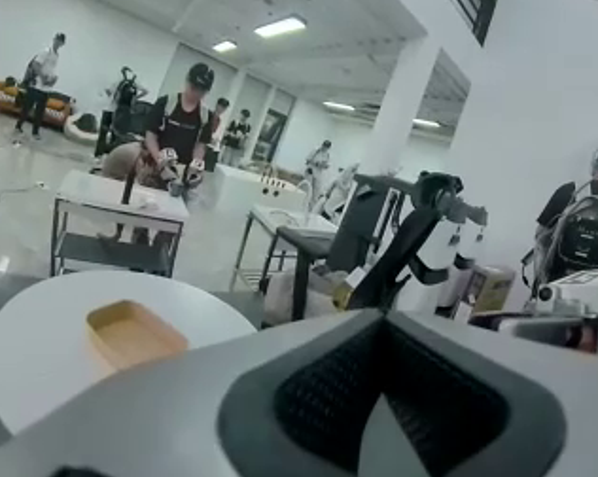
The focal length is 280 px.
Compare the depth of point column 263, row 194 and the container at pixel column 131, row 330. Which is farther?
point column 263, row 194

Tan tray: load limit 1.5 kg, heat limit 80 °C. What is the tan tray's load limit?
1.5 kg

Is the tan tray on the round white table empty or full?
The tan tray looks empty.

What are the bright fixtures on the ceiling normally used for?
Lighting

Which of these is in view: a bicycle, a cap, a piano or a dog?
Cap

